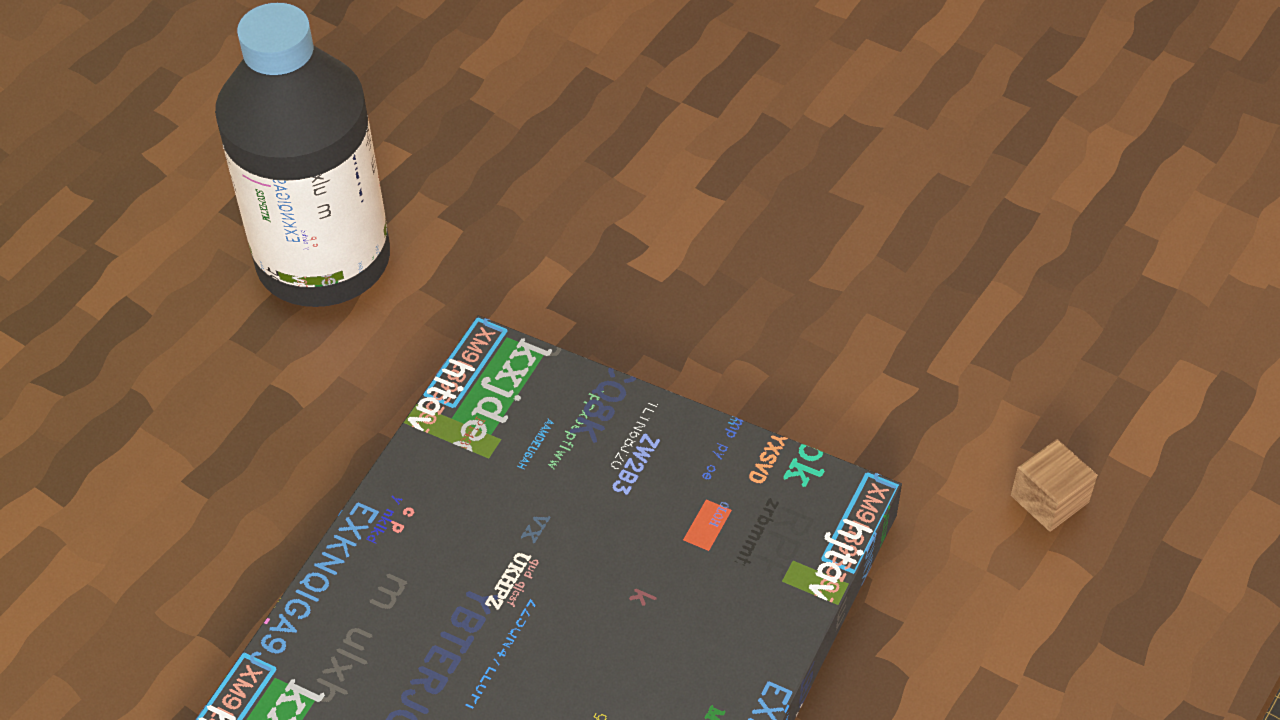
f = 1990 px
What's the depth of the block at x=1053, y=485 in this frame? Tell me briefly. Roughly 842 millimeters.
What's the depth of the bottle in this frame? Tell me briefly. Roughly 858 millimeters.
What width must the gripper clear to close on the block at x=1053, y=485? Tell me briefly. 31 millimeters or so.
